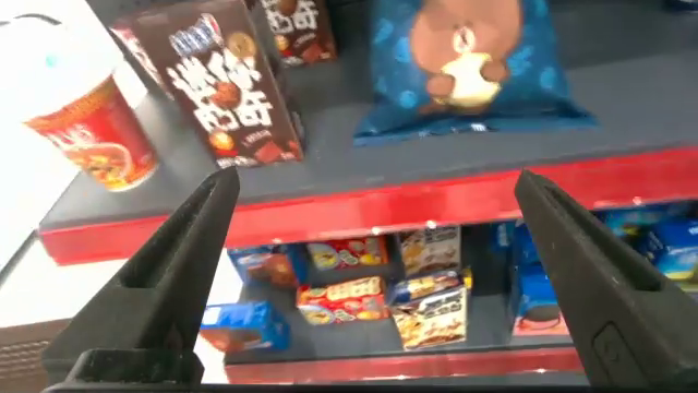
the spot at pixel (319, 197) camera distance: 13 in
the spot at pixel (331, 299) camera distance: 24 in
the spot at pixel (324, 354) camera distance: 24 in
the spot at pixel (401, 328) camera distance: 21 in
the spot at pixel (672, 295) camera distance: 3 in
the spot at pixel (184, 219) camera distance: 4 in
range to the spot at pixel (381, 93): 13 in
